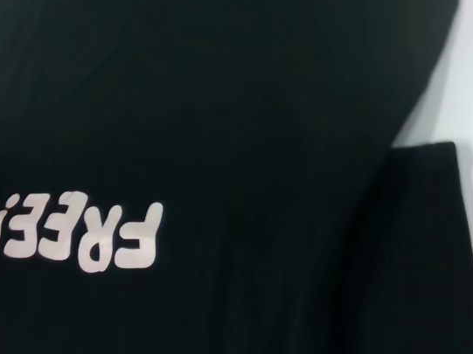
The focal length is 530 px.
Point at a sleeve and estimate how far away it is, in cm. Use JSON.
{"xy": [409, 290], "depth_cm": 27.4}
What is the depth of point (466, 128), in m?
0.298
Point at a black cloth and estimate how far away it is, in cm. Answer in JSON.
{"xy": [201, 95], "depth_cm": 40.3}
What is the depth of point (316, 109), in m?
0.349
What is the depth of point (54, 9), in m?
0.552
